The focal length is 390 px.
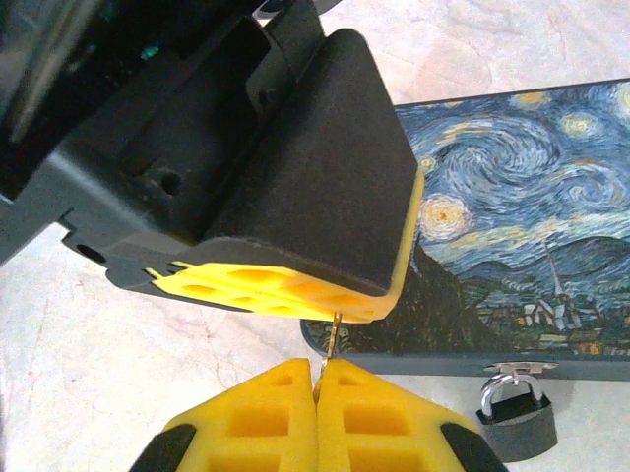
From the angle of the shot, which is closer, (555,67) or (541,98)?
(541,98)

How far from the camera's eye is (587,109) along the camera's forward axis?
0.579 ft

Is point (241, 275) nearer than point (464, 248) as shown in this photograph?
Yes

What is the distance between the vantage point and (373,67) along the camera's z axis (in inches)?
3.25

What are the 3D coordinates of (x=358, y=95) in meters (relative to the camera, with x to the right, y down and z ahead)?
(0.010, -0.028, 0.077)

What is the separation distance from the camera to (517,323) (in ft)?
0.47

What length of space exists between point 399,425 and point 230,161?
2.15 inches

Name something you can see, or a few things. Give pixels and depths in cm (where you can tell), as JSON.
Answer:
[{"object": "thin silvery key", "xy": [333, 339]}, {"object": "blue-and-yellow swirl-painted tin", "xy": [522, 256], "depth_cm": 15.4}, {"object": "small dark padlock", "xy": [517, 418], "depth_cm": 16.8}]

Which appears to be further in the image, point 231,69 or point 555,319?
point 555,319

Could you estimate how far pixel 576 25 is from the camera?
0.30 metres

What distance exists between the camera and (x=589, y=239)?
0.15m

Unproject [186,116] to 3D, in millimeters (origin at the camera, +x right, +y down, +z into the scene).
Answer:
(-19, -19, 59)

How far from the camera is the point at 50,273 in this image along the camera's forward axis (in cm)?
30.3

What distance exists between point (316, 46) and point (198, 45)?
2.9 cm

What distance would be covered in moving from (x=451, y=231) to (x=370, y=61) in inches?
4.01

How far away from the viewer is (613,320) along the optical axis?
0.14 meters

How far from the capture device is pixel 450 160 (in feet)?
0.59

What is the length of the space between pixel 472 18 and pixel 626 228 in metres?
0.26
